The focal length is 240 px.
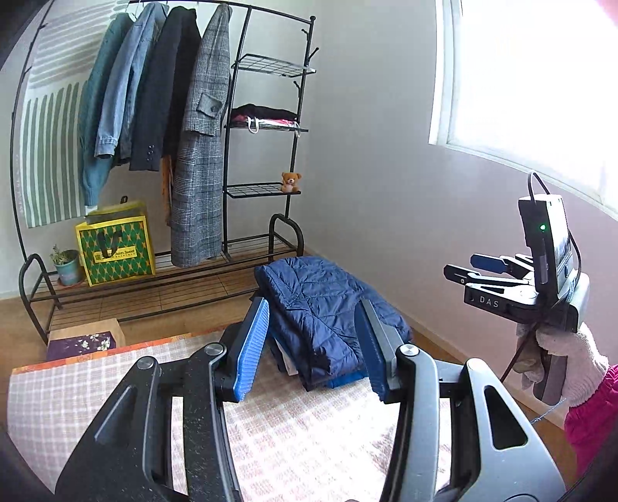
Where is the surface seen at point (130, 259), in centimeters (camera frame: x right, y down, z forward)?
(-73.2, 5.7, 77.7)

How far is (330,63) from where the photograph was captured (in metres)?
1.35

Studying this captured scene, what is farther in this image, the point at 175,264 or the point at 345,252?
the point at 345,252

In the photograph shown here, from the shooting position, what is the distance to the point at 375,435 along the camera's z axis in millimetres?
350

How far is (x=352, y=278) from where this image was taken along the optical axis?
66.7cm

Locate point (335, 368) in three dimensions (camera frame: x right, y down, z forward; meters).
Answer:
(0.043, 0.203, 0.359)

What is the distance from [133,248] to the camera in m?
0.77

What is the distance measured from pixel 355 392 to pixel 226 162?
3.297 feet

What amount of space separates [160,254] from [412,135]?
1.43 m

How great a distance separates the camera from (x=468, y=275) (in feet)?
0.64

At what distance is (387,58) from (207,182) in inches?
47.46

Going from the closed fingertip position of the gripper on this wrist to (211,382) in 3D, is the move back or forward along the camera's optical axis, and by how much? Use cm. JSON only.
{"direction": "back", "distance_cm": 7.1}

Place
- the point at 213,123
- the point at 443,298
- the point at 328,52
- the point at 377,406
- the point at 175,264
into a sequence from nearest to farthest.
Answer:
1. the point at 377,406
2. the point at 213,123
3. the point at 175,264
4. the point at 443,298
5. the point at 328,52

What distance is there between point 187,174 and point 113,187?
51.3 cm

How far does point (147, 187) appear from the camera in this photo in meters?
0.97

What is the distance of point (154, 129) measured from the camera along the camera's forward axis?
0.56 m

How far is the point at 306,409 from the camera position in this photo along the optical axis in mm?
407

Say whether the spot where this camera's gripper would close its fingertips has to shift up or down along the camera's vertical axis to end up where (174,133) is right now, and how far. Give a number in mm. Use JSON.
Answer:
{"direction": "up", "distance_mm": 412}

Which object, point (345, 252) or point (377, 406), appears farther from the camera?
point (345, 252)

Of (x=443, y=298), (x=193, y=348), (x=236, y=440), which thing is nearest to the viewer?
(x=236, y=440)

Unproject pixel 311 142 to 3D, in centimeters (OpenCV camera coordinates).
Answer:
(1.7, -76.0, 165.6)

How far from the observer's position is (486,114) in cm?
75.4

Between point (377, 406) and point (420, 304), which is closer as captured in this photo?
point (377, 406)

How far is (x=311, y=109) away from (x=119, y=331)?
1821 mm

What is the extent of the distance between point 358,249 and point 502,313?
133.1 cm

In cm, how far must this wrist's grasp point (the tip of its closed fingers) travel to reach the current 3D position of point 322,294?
42.2

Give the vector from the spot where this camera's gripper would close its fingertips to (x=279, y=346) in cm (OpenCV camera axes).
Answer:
(-6.4, 17.6, 33.8)
